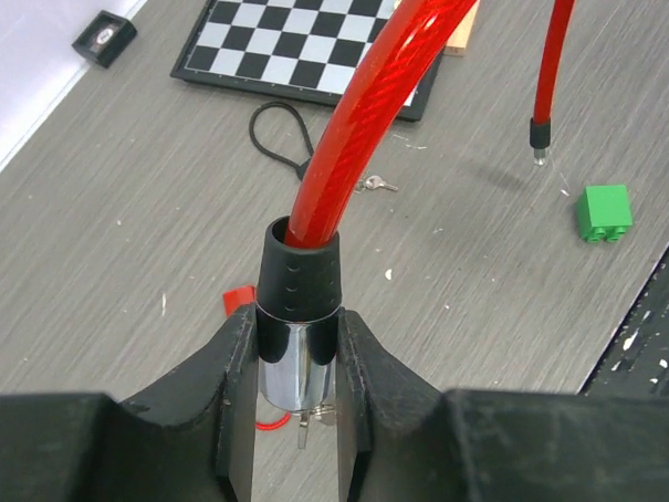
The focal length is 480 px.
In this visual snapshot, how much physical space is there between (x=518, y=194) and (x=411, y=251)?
118 mm

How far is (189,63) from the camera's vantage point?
0.586 meters

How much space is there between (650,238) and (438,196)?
19.0 cm

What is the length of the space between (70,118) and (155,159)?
0.160m

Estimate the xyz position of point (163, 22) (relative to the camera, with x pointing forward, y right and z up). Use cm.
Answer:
(64.7, -23.7, 31.6)

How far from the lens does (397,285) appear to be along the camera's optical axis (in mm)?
470

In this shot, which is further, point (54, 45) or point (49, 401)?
point (54, 45)

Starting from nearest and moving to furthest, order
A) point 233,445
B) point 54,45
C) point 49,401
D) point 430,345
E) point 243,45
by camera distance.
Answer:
point 49,401 → point 233,445 → point 430,345 → point 243,45 → point 54,45

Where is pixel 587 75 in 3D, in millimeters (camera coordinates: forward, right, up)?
(510, 260, 181)

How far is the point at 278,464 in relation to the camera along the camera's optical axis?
433 millimetres

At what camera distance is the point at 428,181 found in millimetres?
500

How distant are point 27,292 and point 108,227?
0.125 metres

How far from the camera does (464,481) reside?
36mm

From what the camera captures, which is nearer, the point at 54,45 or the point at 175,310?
the point at 175,310

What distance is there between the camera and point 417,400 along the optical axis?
3.05 inches

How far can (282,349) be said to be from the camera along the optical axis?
5.14 inches

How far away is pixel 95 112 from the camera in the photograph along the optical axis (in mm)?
616

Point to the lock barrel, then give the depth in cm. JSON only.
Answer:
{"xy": [299, 356], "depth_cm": 13.2}

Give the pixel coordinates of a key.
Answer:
[302,436]
